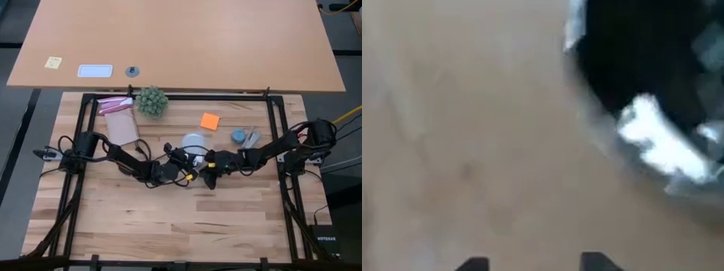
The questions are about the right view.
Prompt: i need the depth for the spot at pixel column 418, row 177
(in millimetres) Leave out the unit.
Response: 153

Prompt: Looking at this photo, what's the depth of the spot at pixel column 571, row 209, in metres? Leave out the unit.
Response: 0.129

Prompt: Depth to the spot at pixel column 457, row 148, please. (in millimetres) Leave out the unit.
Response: 152

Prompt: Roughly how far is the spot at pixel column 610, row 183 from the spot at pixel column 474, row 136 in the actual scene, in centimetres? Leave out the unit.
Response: 4.5

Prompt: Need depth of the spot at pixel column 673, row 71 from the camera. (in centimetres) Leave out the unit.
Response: 12.9

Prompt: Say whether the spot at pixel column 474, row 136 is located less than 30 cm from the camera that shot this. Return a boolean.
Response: true

